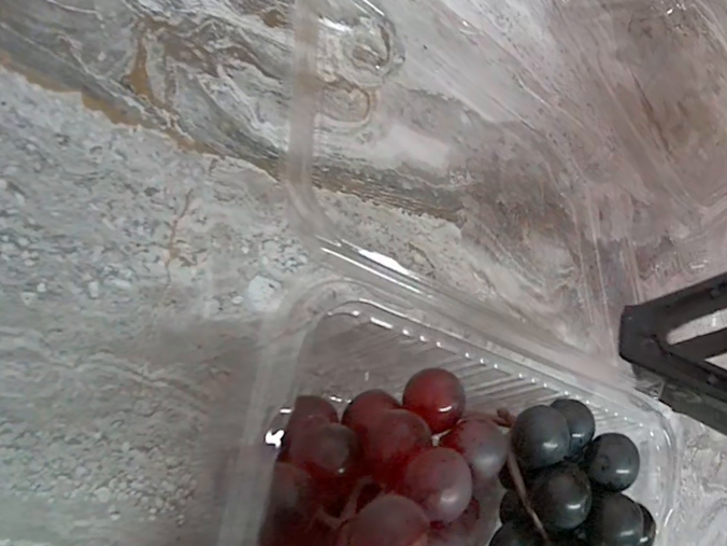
Point [530, 58] appears at a camera distance of 13.3 inches.
In the real scene, point [62, 542] and point [296, 80] are separated by 5.6 inches, point to point.
The camera is separated from point [17, 522] by 7.7 inches.
In the real scene, point [530, 58] and point [44, 380] are separated by 9.2 inches, point to point.
Along the camera's viewing axis, point [198, 351] is 8.8 inches out.
From the lens, point [296, 80] is about 10.2 inches away.
